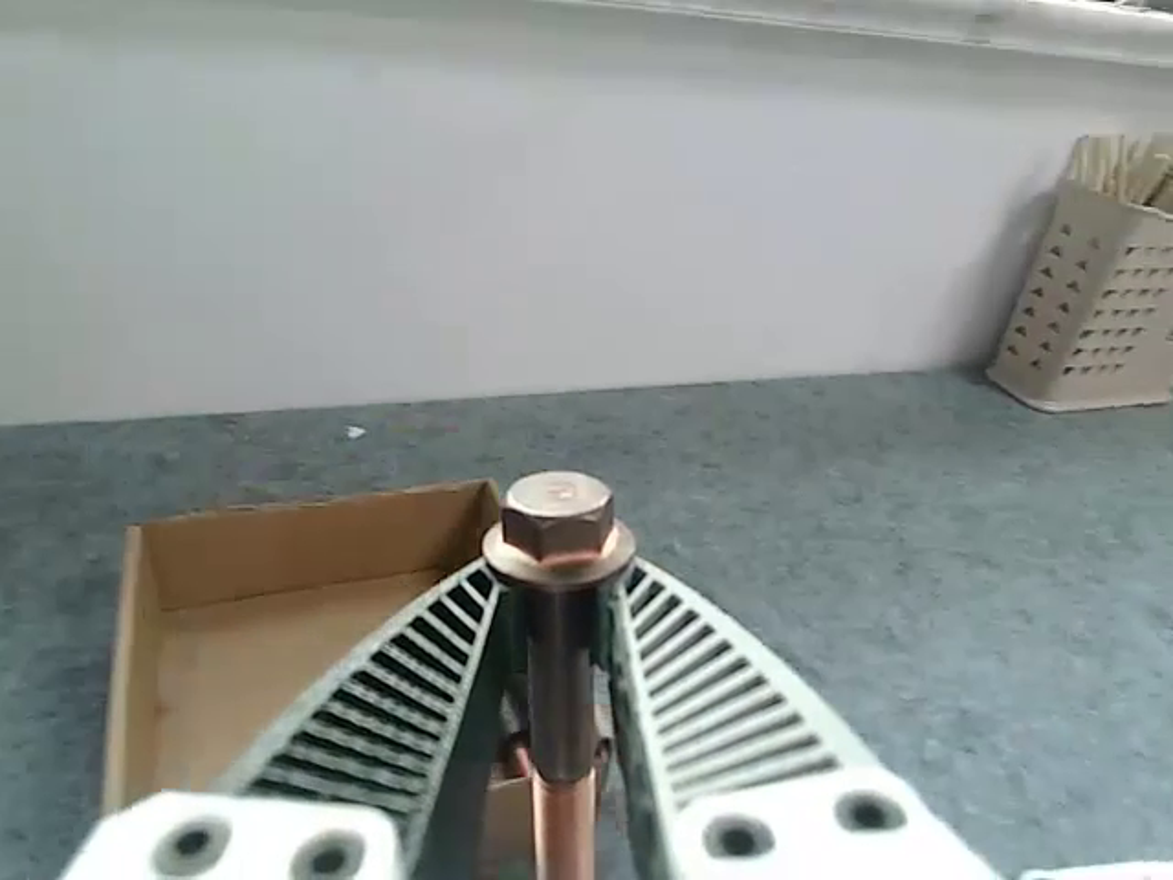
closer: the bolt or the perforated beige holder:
the bolt
